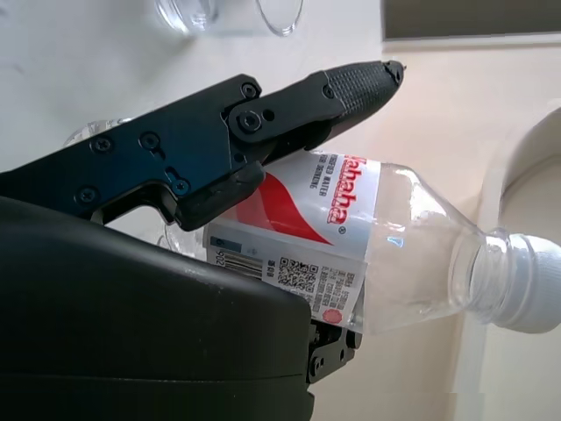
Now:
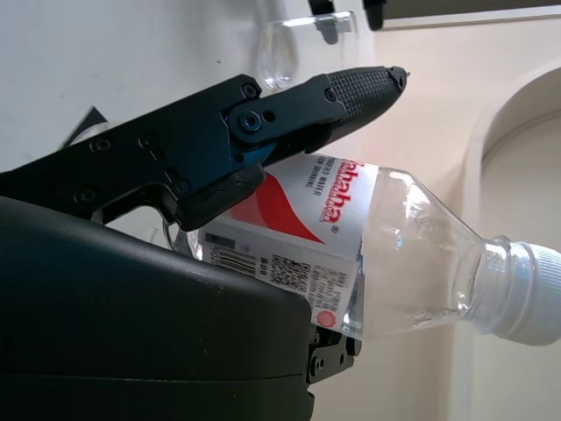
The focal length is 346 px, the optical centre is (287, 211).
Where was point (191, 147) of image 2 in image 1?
moved
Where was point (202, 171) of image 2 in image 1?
moved
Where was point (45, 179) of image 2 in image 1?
on the gripper
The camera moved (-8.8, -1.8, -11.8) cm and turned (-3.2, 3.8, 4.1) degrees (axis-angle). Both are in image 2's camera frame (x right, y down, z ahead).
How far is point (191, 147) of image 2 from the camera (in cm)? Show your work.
Match in image 1: it moved, so can't triangulate
Estimated depth ≈ 7.8 cm
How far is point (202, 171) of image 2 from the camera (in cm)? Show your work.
Match in image 1: it moved, so can't triangulate
Estimated depth ≈ 7.8 cm
